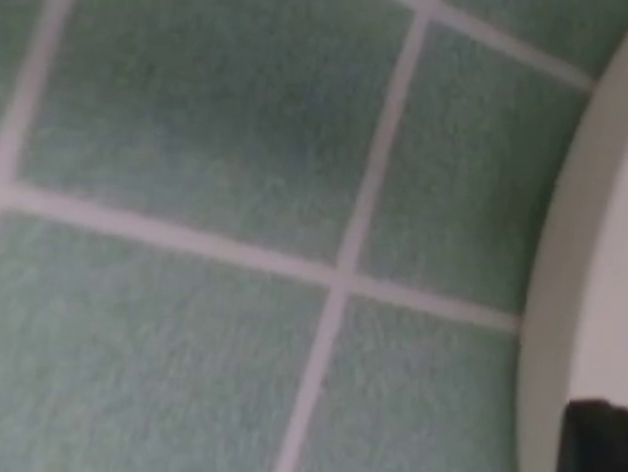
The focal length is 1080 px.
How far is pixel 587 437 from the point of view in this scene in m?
0.10

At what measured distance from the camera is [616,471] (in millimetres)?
92

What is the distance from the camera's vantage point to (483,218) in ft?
0.51

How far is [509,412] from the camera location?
16.4cm

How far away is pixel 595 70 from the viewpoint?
0.527 feet

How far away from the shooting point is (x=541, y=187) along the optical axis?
160 millimetres
